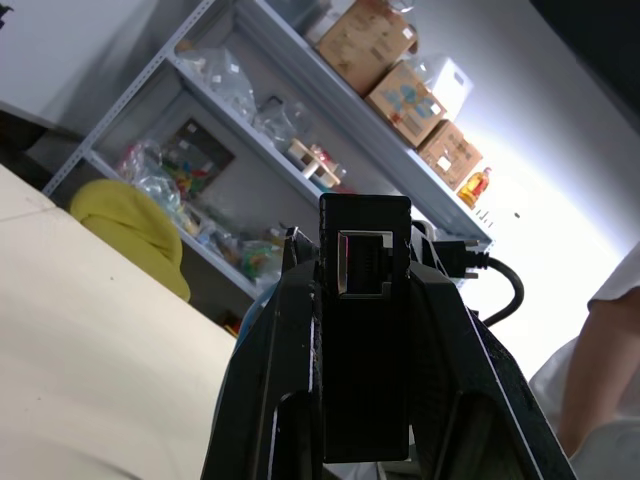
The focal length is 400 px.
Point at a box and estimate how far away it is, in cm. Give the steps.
Position in the image: (401, 99)
Endpoints: (383, 79), (433, 127)
Span in the image = √((433 - 383)² + (127 - 79)²) = 69 px
Actual span ≈ 25.4 cm
Depth = focal length · actual span / span in the image = 400 · 25.4 / 69 = 147.2 cm
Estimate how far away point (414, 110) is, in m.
1.45
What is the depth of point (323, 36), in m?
1.39
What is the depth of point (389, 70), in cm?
143.9
